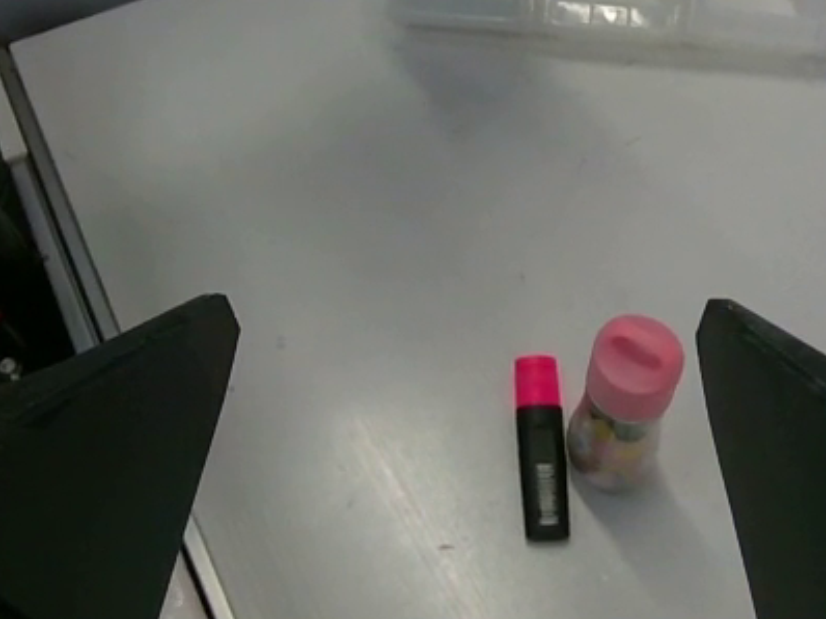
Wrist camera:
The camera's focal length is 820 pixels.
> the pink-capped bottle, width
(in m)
0.037
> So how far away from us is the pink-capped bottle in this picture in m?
0.362
